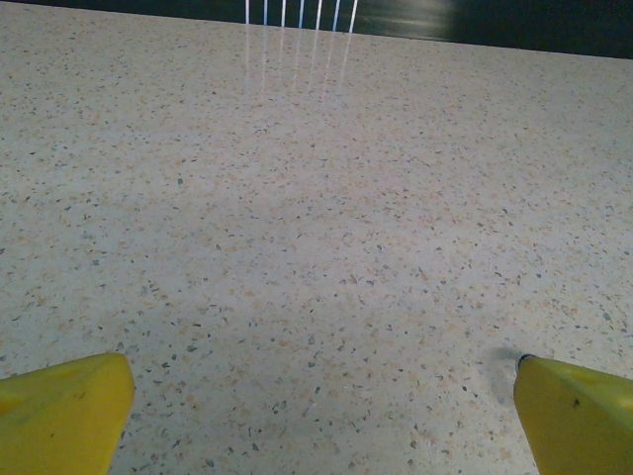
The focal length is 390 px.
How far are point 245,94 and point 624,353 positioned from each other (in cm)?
30.0

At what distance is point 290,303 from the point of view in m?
0.19

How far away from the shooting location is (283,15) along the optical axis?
0.40 m

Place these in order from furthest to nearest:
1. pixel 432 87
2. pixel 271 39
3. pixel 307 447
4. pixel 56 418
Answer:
pixel 271 39 → pixel 432 87 → pixel 307 447 → pixel 56 418

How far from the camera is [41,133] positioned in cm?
25.0

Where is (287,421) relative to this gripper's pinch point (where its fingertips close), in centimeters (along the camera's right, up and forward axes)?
(-1.3, -4.0, 6.3)

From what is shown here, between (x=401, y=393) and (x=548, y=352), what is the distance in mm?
83

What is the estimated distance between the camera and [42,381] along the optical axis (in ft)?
0.25

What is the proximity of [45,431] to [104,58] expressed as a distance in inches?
13.29

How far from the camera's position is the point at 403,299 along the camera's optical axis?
0.660ft

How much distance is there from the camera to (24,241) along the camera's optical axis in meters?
0.20

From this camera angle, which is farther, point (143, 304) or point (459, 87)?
point (459, 87)

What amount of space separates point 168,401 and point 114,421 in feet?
0.23

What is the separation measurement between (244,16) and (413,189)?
0.906ft

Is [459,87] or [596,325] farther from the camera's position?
[459,87]

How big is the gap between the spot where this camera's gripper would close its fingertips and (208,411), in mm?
84

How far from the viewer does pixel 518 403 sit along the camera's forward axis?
0.09 m

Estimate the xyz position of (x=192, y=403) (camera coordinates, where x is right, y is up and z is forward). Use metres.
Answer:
(-0.050, -0.067, 0.155)

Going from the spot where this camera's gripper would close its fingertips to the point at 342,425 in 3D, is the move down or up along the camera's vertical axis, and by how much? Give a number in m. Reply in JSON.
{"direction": "down", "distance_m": 0.043}

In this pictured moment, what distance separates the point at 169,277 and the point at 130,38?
0.27 m

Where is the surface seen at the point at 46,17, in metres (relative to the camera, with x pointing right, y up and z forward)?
(-0.249, 0.203, 0.353)

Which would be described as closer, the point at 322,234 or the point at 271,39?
the point at 322,234

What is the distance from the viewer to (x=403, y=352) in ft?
0.59

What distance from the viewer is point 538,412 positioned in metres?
0.09

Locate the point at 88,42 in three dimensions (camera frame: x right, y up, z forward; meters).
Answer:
(-0.200, 0.171, 0.334)

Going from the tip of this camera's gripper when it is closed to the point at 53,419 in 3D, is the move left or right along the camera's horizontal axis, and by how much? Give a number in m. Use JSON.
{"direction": "left", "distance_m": 0.049}

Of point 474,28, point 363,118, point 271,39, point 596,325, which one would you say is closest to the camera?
point 596,325
